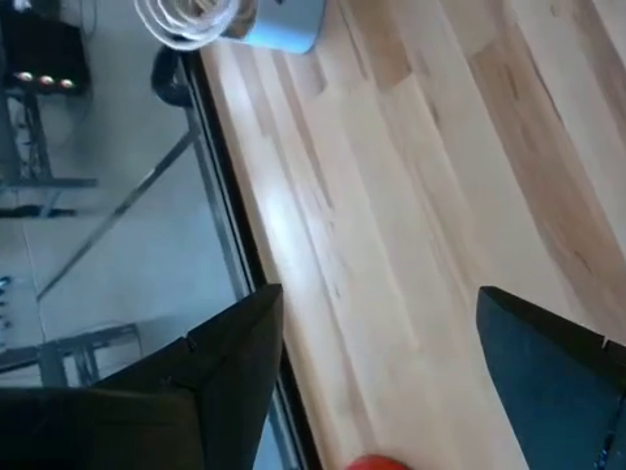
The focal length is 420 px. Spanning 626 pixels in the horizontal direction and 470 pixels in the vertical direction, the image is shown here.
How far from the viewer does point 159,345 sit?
2842 mm

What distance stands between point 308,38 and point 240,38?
0.247 feet

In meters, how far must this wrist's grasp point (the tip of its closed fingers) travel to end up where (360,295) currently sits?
0.33

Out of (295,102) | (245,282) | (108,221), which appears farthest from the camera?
(108,221)

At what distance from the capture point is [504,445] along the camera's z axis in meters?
0.33

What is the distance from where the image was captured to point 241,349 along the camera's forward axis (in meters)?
0.07

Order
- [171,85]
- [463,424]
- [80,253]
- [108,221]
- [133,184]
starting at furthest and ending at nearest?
[80,253], [108,221], [133,184], [171,85], [463,424]

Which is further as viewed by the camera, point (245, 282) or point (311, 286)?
point (245, 282)

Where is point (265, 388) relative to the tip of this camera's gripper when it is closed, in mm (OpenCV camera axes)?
(-29, 12, -20)

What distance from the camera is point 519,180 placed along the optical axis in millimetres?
307

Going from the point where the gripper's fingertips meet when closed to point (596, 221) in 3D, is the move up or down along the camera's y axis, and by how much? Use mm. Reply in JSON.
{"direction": "up", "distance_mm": 29}

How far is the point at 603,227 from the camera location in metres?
0.27

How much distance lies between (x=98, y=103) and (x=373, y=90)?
11.135ft

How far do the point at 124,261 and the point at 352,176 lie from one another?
3.04m

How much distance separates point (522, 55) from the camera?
0.981 ft

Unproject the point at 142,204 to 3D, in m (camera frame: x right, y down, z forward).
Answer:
(-1.110, -0.201, 2.869)

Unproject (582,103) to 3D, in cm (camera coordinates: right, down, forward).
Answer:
(18.4, -9.0, 27.3)

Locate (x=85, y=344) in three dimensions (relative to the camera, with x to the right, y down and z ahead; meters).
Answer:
(-1.537, 0.741, 2.977)

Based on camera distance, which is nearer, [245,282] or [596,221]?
[596,221]

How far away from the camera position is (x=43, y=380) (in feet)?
8.83

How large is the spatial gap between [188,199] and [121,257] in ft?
3.36

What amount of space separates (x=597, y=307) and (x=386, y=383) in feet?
0.69

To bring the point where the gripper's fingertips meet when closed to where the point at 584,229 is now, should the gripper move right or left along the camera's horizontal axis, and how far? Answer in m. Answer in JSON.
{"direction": "right", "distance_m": 0.170}

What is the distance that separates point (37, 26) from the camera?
129.04 inches

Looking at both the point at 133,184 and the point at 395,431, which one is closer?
the point at 395,431

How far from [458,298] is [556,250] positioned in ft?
0.29

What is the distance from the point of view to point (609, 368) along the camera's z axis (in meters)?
0.06
